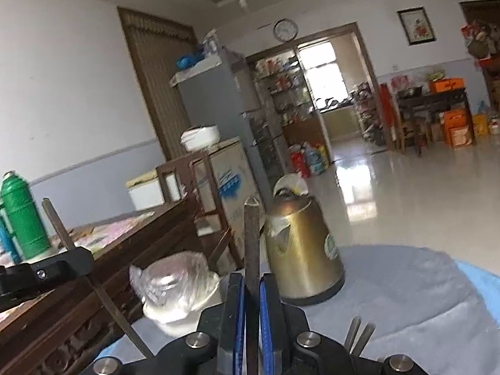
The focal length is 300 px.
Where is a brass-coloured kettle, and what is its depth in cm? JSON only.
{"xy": [304, 259], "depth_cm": 56.1}
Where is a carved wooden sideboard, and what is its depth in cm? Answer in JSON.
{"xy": [44, 343], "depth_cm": 48.6}
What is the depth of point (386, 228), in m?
2.01
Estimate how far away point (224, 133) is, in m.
3.02
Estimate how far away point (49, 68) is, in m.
1.59
